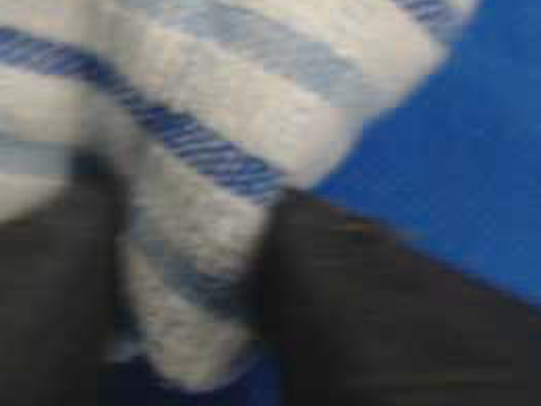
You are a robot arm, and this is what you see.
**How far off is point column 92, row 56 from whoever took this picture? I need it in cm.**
13.9

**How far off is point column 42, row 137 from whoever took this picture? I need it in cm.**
14.2

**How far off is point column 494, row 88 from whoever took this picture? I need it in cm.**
18.2

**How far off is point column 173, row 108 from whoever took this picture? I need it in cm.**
13.4

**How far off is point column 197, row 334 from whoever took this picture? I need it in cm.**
14.0

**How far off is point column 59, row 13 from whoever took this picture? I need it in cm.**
13.9

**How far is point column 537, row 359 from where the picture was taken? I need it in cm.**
10.0

